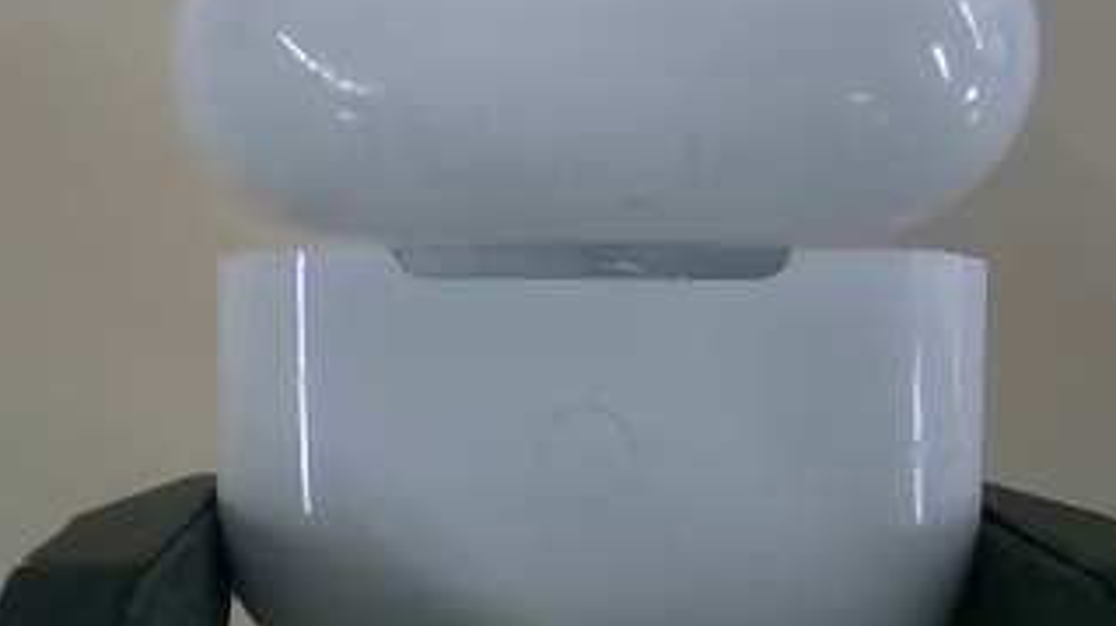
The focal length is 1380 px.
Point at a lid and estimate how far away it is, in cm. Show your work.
Pixel: (603, 57)
Edge pixels: (176, 77), (1037, 66)
Size in pixels = sqrt((1037 - 176)^2 + (77 - 66)^2) = 861 px
True size ≈ 5.1 cm
Distance from the camera = focal length * true size / size in pixels = 1380 * 5.1 / 861 = 8.2 cm
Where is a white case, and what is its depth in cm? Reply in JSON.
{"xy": [603, 512], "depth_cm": 8.5}
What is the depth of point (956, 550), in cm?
8.7
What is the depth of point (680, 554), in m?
0.09
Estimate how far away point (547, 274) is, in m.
0.09
